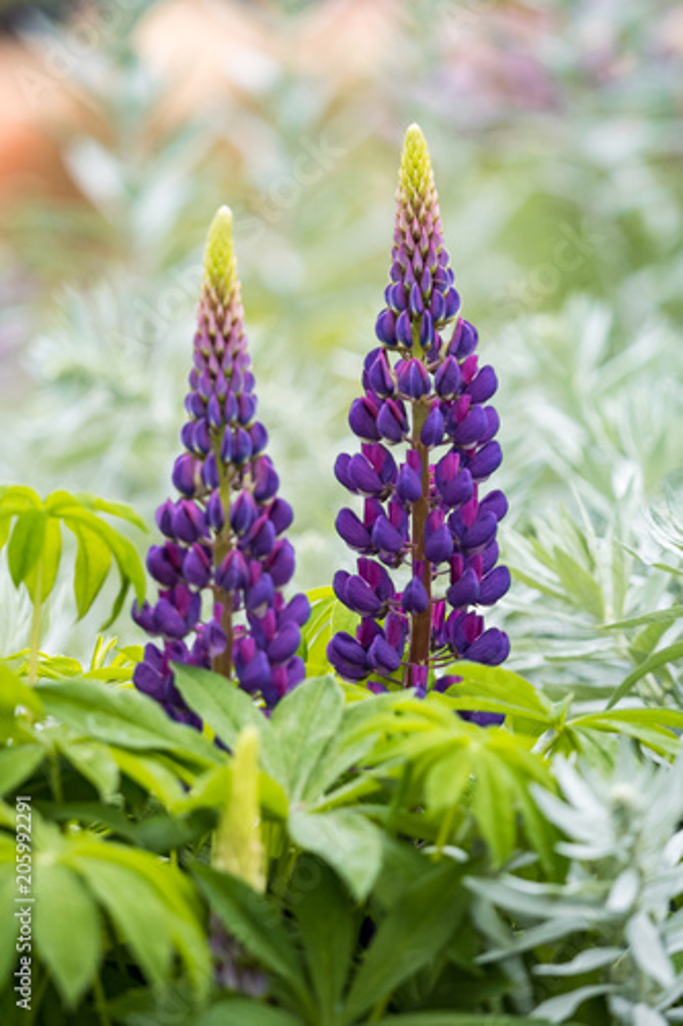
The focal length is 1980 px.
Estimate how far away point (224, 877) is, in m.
0.846
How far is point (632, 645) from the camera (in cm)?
118.3
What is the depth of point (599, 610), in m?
1.233
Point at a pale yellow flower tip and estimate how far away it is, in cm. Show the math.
Position in the image: (220, 255)
Edges: (220, 208), (220, 296)
Apparent size = 296 − 208 = 88 px
Real size ≈ 4.3 cm
Depth = focal length × real size / apparent size = 1980 × 4.3 / 88 = 96.8 cm
